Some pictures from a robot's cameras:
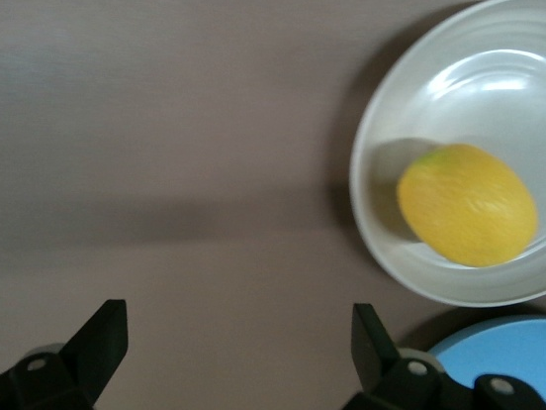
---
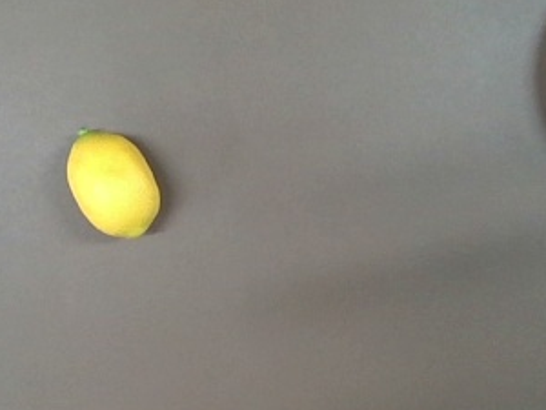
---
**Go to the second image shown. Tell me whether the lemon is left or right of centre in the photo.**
left

